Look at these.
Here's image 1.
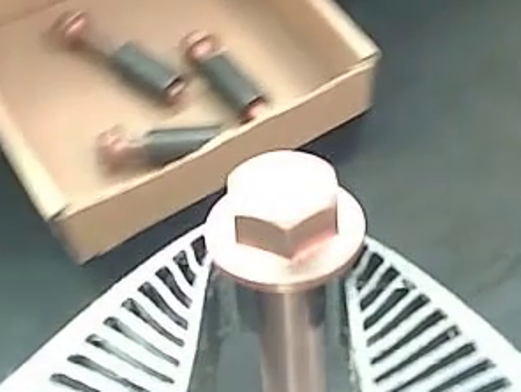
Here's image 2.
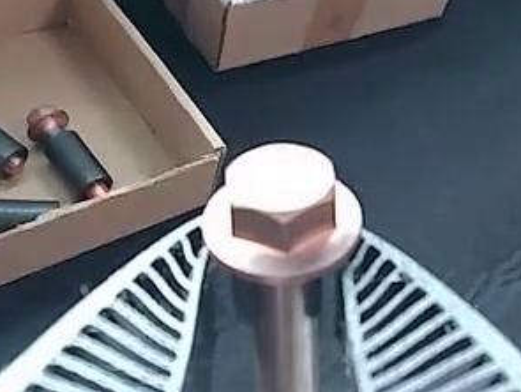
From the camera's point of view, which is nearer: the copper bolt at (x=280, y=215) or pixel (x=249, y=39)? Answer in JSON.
{"value": "copper bolt at (x=280, y=215)"}
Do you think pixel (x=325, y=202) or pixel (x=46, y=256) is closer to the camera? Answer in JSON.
{"value": "pixel (x=325, y=202)"}
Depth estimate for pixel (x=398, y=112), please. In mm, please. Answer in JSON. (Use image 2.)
{"value_mm": 462}
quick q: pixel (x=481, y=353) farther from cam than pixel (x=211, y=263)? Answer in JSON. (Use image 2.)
{"value": false}
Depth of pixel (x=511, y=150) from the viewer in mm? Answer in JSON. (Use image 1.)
{"value_mm": 366}
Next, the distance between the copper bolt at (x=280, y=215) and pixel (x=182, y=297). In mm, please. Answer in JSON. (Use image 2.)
{"value_mm": 16}
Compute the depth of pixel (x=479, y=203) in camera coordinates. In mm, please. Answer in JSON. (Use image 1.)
{"value_mm": 352}
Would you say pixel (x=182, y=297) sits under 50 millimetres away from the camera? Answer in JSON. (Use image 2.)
{"value": false}
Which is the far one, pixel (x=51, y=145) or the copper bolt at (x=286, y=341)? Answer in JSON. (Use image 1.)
{"value": "pixel (x=51, y=145)"}
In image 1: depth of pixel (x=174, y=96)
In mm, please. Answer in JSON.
{"value_mm": 362}
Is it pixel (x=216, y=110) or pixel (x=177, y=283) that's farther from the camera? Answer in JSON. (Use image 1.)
{"value": "pixel (x=216, y=110)"}
